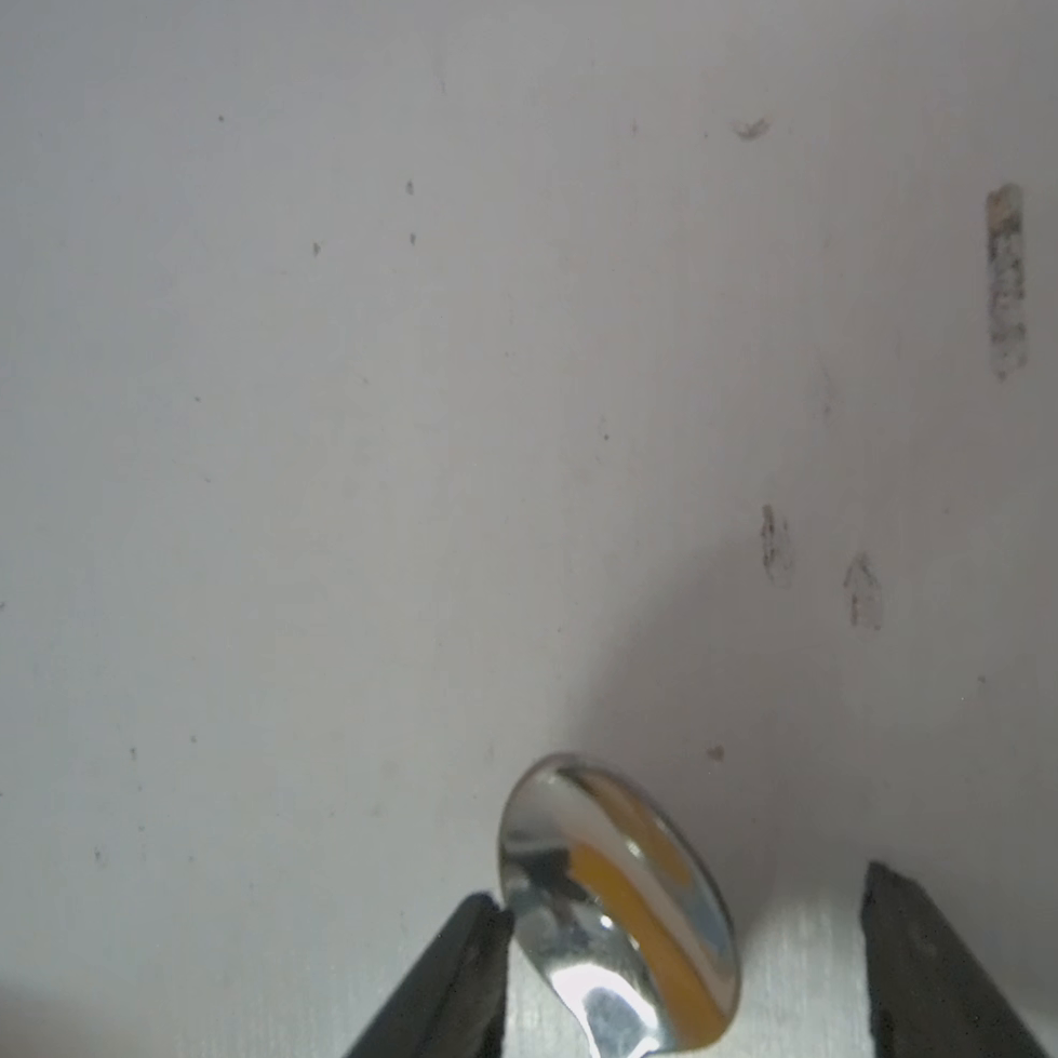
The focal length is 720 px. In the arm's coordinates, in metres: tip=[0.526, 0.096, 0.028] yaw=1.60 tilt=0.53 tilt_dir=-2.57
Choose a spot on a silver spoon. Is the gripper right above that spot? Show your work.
Silver spoon: pixel (617, 879)
Going straight down, the gripper lands at: (664, 904)
Error right in the image: about -0.006 m
Error up in the image: about 0.002 m
Image right, in the arm's axes = (cos(yaw), sin(yaw)) = (cos(1.60), sin(1.60)) = (-0.029, 1.000)
Image up, in the arm's axes = (-sin(yaw), cos(yaw)) = (-1.000, -0.029)
Move = error right * image right + error up * image up = -0.006 * (-0.029, 1.000) + 0.002 * (-1.000, -0.029) = (-0.002, -0.006) m
Target = tip + move = (0.526, 0.096) + (-0.002, -0.006) = (0.524, 0.090) m
Distance to move = sqrt((-0.002)^2 + (-0.006)^2) = 0.006 m
Lined up (within 0.02 m)? 0.006 < 0.02, so yes
